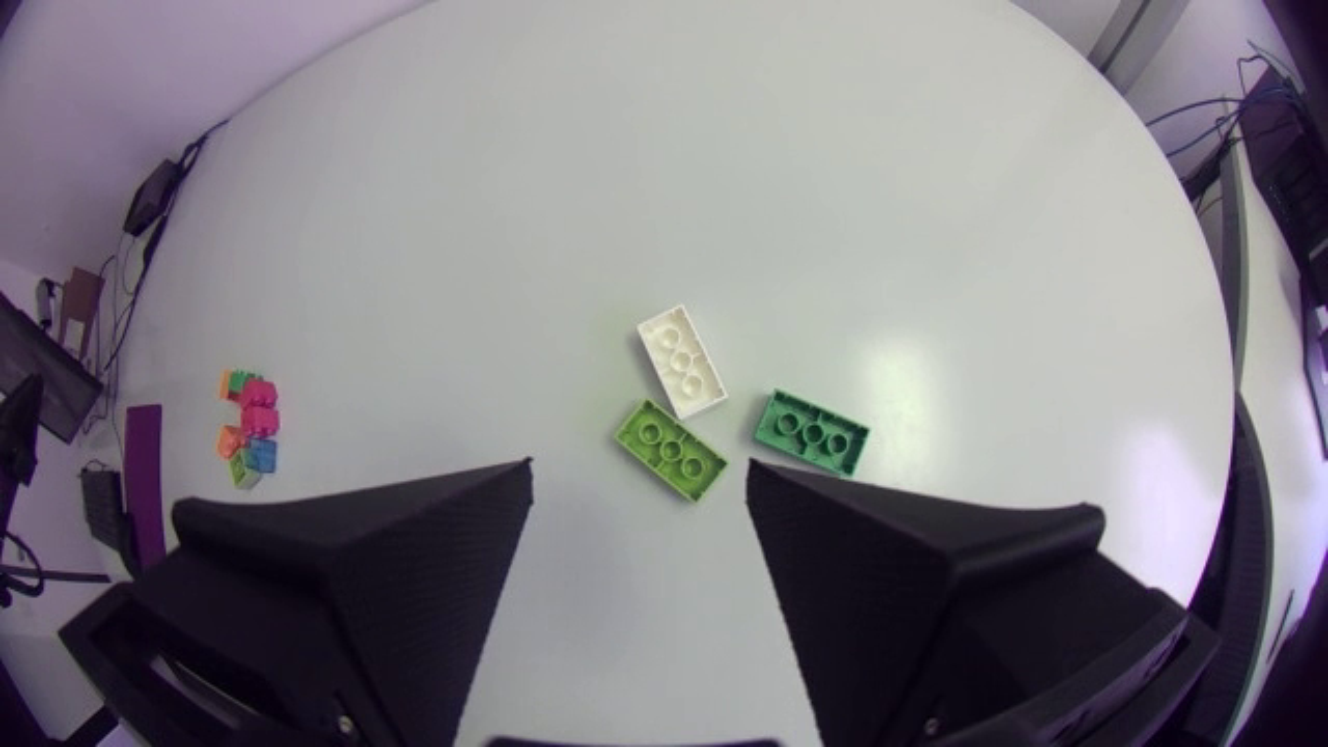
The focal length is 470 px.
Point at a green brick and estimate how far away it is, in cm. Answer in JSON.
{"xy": [675, 455], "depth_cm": 27.2}
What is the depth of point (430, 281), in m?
0.352
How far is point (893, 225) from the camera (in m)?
0.296
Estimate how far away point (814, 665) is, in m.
0.074
